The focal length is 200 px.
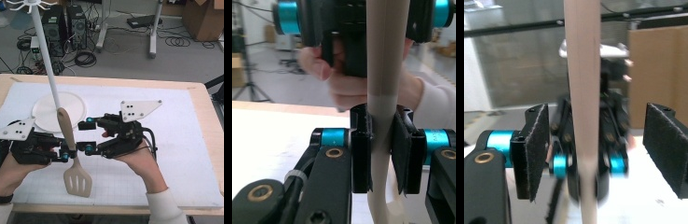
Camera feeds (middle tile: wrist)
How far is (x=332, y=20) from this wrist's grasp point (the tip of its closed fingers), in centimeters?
9.8

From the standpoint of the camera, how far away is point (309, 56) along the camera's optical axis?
0.519 feet

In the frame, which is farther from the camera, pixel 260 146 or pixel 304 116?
pixel 304 116

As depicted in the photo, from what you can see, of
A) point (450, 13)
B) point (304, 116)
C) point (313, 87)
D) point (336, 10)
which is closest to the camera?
point (450, 13)

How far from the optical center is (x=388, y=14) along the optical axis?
0.07 metres

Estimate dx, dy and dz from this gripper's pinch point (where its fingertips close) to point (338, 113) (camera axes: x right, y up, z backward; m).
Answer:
(-0.035, 0.003, -0.493)

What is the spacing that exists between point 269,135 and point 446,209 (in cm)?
46.1

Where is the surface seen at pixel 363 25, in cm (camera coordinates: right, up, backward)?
(1.6, 7.3, -17.0)

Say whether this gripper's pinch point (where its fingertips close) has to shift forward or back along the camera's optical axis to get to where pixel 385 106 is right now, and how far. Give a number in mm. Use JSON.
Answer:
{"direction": "back", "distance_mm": 26}

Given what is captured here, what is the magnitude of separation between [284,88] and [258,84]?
1.325 feet

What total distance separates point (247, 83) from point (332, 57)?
168.2 centimetres

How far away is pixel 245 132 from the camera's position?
1.606 feet

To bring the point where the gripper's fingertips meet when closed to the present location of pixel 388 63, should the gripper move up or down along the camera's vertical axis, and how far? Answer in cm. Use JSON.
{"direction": "up", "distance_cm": 2.6}

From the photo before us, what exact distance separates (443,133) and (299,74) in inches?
134.56

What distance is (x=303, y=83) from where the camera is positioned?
2.94 meters

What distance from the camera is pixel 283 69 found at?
3473 mm

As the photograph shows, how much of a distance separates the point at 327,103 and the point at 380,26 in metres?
2.27

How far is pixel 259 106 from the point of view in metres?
0.64

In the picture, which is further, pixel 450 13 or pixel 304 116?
pixel 304 116

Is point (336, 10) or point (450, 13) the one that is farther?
point (336, 10)

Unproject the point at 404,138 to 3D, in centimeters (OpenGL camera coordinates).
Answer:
(2.4, -1.1, -7.9)

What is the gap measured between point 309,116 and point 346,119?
0.10 meters

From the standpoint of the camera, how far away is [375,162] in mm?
101

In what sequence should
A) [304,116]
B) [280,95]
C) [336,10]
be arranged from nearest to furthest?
[336,10], [304,116], [280,95]

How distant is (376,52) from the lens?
74mm

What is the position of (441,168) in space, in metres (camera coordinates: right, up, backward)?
(0.032, -0.019, -0.064)

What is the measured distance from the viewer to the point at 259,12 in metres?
4.38
